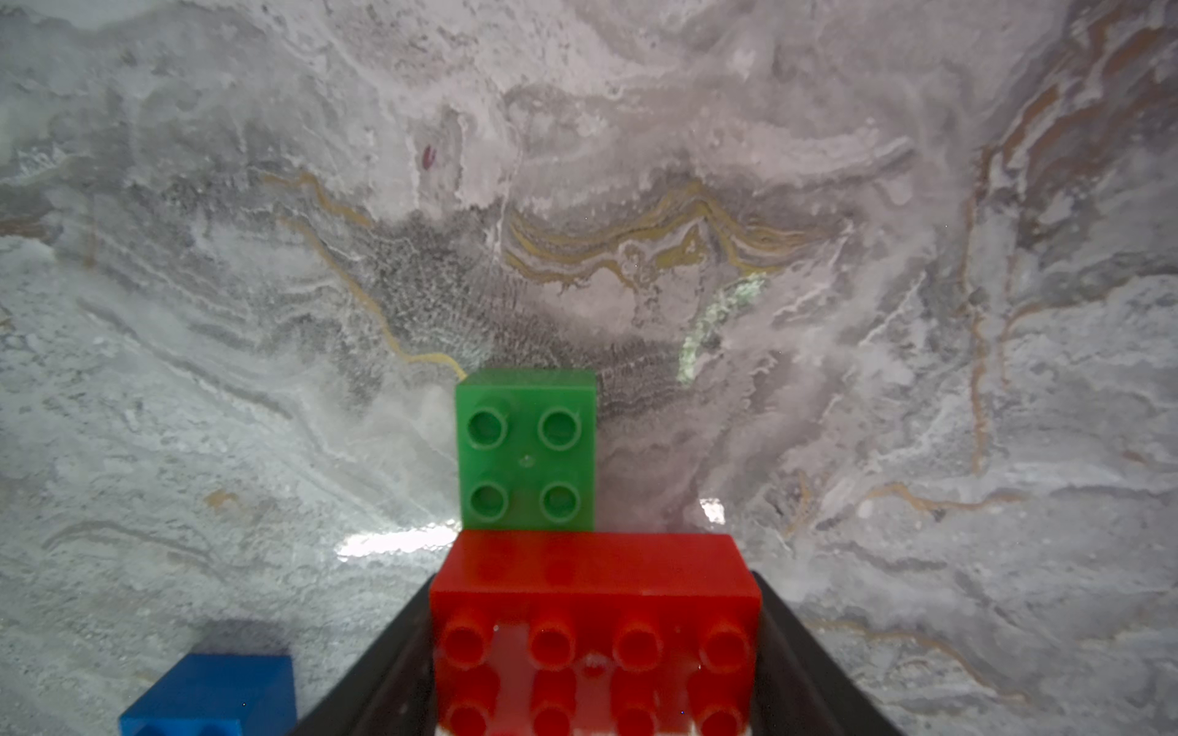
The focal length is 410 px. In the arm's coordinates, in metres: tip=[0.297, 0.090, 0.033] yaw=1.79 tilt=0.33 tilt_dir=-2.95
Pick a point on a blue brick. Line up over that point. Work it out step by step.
Blue brick: at (223, 693)
Going straight down, the gripper lands at: (592, 595)
Offset right in the image ≈ -0.102 m
Offset up in the image ≈ -0.039 m
Image right, in the arm's axes = (cos(yaw), sin(yaw)) = (cos(1.79), sin(1.79)) = (-0.217, 0.976)
Image up, in the arm's axes = (-sin(yaw), cos(yaw)) = (-0.976, -0.217)
Move = offset right × image right + offset up × image up = -0.102 × (-0.217, 0.976) + (-0.039) × (-0.976, -0.217) = (0.060, -0.091) m
Goal = tip + move = (0.297, 0.090) + (0.060, -0.091) = (0.357, -0.001) m
Distance to move = √(0.060² + (-0.091)²) = 0.109 m
Lined up to begin with (within 0.02 m)? 0.109 ≥ 0.02, so no
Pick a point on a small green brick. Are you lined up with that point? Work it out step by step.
Small green brick: at (525, 412)
Going straight down, the gripper lands at: (592, 595)
Offset right in the image ≈ -0.015 m
Offset up in the image ≈ 0.040 m
Image right, in the arm's axes = (cos(yaw), sin(yaw)) = (cos(1.79), sin(1.79)) = (-0.217, 0.976)
Image up, in the arm's axes = (-sin(yaw), cos(yaw)) = (-0.976, -0.217)
Move = offset right × image right + offset up × image up = -0.015 × (-0.217, 0.976) + 0.040 × (-0.976, -0.217) = (-0.036, -0.023) m
Goal = tip + move = (0.297, 0.090) + (-0.036, -0.023) = (0.261, 0.067) m
Distance to move = √((-0.036)² + (-0.023)²) = 0.043 m
Lined up (within 0.02 m)? 0.043 ≥ 0.02, so no
